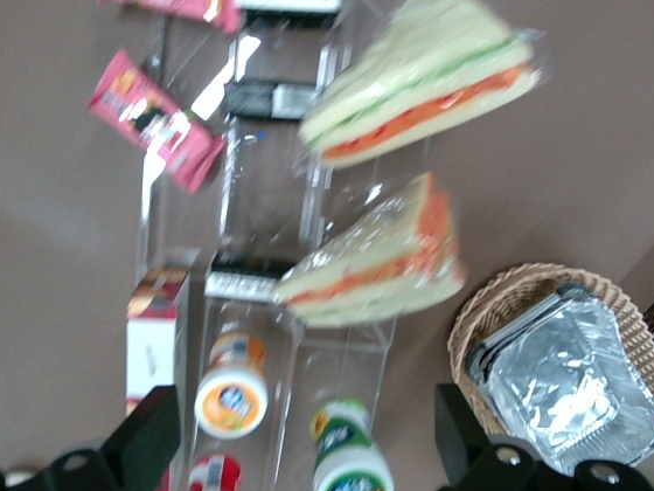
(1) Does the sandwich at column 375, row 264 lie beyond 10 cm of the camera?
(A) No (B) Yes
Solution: B
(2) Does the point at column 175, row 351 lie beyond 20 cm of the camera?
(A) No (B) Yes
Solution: B
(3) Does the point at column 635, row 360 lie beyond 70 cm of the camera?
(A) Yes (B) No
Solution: B
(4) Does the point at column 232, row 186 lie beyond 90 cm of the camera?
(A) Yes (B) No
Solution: B
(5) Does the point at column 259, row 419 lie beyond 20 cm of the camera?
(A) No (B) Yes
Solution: B
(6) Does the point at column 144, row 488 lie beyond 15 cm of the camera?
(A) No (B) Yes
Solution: A
